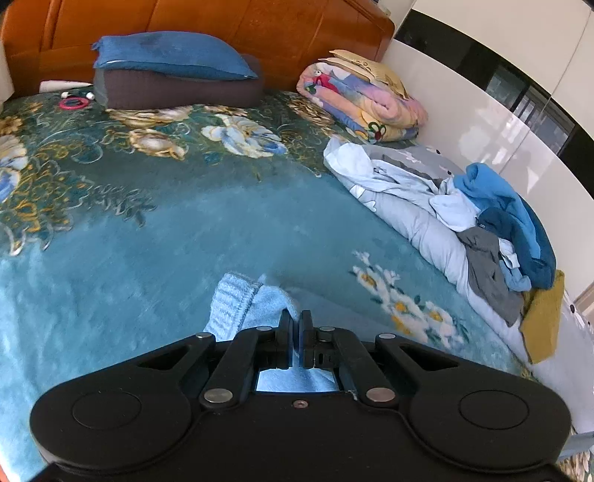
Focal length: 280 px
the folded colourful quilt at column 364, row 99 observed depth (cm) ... 89.3
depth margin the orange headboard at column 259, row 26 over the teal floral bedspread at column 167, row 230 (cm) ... 39.0
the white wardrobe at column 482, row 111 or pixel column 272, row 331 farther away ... white wardrobe at column 482, row 111
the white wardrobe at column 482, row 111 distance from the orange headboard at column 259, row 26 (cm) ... 137.6
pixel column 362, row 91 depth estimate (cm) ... 88.6
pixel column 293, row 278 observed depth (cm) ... 33.7
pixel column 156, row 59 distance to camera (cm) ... 41.3
